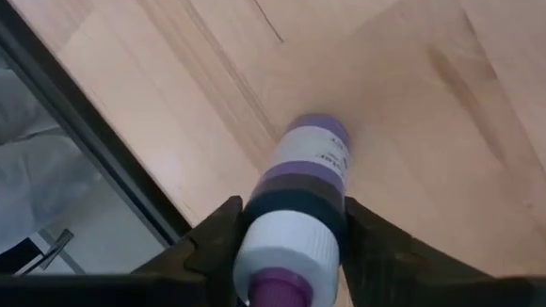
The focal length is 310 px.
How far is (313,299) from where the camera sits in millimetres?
70

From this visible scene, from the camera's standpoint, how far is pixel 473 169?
139 millimetres

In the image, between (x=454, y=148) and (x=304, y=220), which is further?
(x=454, y=148)

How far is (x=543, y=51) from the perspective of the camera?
0.116 metres

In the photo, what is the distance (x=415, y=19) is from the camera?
12.2cm

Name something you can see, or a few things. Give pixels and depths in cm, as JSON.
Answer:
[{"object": "purple bottle", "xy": [300, 191], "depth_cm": 8.2}]

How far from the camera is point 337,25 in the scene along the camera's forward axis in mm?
130

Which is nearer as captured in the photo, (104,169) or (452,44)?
(452,44)

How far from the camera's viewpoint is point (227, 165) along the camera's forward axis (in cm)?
17.2

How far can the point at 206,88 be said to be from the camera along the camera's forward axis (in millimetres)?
157

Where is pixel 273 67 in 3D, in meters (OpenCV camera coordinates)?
(0.000, -0.040, 0.144)

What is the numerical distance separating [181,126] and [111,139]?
5.2 cm

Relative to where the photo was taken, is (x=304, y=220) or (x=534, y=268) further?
(x=534, y=268)

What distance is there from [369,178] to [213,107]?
0.287ft

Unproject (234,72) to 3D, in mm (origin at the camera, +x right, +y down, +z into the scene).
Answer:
(-19, -40, 150)

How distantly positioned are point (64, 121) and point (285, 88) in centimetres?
14.1

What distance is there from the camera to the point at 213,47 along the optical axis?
148 millimetres

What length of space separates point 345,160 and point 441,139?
49 millimetres
